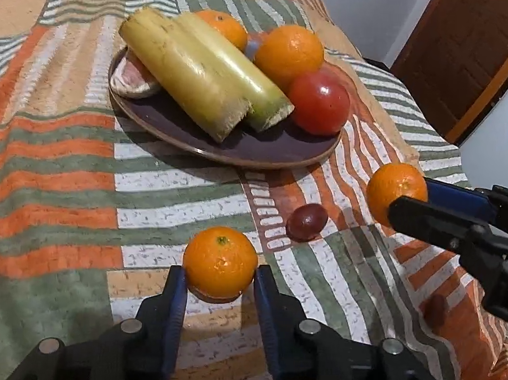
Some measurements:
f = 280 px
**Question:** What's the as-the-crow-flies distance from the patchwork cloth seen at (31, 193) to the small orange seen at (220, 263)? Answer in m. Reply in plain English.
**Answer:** Roughly 0.109 meters in a straight line.

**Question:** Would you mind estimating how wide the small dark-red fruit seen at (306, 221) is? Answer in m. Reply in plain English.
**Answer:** About 0.028 meters, judging by the image.

